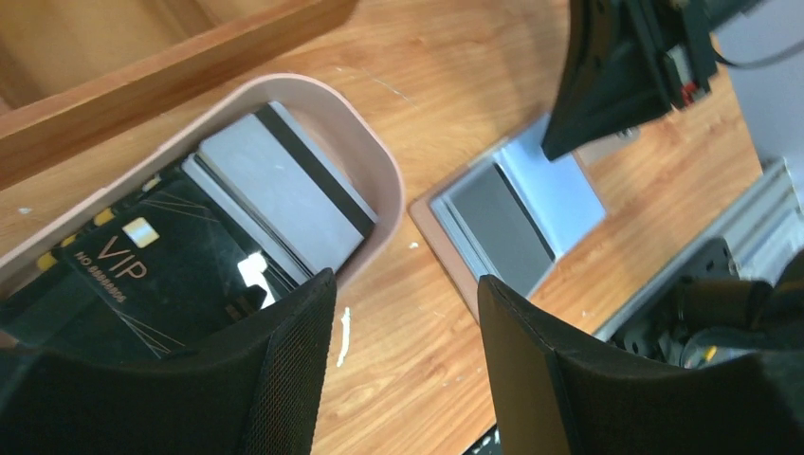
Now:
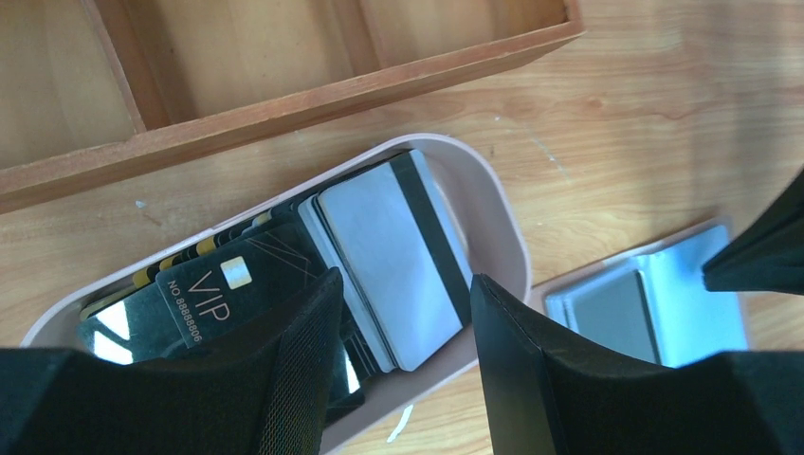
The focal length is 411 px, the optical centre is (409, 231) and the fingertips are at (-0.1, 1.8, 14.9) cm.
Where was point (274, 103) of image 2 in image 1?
[129, 69]
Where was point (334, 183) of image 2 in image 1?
[205, 136]
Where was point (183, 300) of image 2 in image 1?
[96, 267]
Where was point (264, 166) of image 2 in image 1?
[142, 149]
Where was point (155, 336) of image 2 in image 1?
[77, 307]
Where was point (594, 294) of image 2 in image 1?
[466, 188]
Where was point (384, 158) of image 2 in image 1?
[246, 110]
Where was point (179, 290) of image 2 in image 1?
[89, 259]
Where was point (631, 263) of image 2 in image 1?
[489, 158]
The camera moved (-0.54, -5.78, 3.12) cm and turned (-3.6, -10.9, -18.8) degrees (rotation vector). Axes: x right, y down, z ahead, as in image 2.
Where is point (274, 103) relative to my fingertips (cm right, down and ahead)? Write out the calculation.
In image 1: (129, 69)
Lens distortion: small
Without the rotation = (129, 69) rotated by (3.6, 10.9, 18.8) degrees = (288, -11)
Shift in y = -11 − 103 = -114 px
Pixels from centre = -11 − 231 = -242 px
Depth = (focal length × move down − pixels from centre × move ahead) ÷ shift = (411 × (-5.78) − (-242) × 3.12) ÷ (-114) = (-2375.58 − (-755.04)) ÷ (-114) = -1620.54 ÷ (-114) = 14.2 cm
Right of the camera = (x − centre x) × depth ÷ focal length = (274 − 409) × 14.2 ÷ 411 = -4.7 cm
Down from the camera = (y − centre y) × depth ÷ focal length = (103 − 231) × 14.2 ÷ 411 = -4.4 cm
Offset = (right, down, depth) − fingertips = (-4.7, -4.4, 14.2) − (-0.1, 1.8, 14.9) = (-4.6, -6.2, -0.7) cm
Would closing now pinch that exact spot? no
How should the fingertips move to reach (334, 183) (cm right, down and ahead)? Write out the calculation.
In image 1: (205, 136)
Lens distortion: small
Without the rotation = (205, 136) rotated by (3.6, 10.9, 18.8) degrees = (333, 70)
Shift in y = 70 − 183 = -113 px
Pixels from centre = 70 − 231 = -161 px
Depth = (focal length × move down − pixels from centre × move ahead) ÷ shift = (411 × (-5.78) − (-161) × 3.12) ÷ (-113) = (-2375.58 − (-502.32)) ÷ (-113) = -1873.26 ÷ (-113) = 16.6 cm
Right of the camera = (x − centre x) × depth ÷ focal length = (334 − 409) × 16.6 ÷ 411 = -3.0 cm
Down from the camera = (y − centre y) × depth ÷ focal length = (183 − 231) × 16.6 ÷ 411 = -1.9 cm
Offset = (right, down, depth) − fingertips = (-3.0, -1.9, 16.6) − (-0.1, 1.8, 14.9) = (-2.9, -3.7, 1.7) cm
Would closing now pinch that exact spot? no
